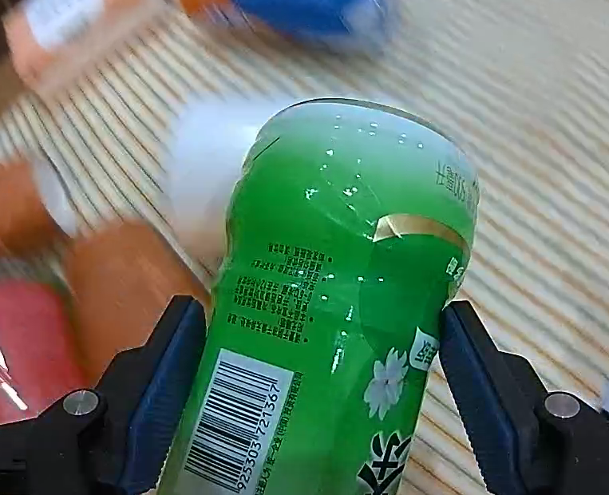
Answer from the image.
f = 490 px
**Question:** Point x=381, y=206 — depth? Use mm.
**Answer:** 93 millimetres

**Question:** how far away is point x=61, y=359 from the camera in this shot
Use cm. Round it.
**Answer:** 18 centimetres

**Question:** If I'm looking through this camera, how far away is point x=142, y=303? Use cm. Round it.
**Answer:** 18 centimetres

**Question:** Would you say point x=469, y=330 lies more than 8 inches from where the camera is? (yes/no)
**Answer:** no

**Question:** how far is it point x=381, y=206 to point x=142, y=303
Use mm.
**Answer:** 123 millimetres

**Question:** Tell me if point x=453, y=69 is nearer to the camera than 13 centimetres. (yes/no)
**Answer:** no

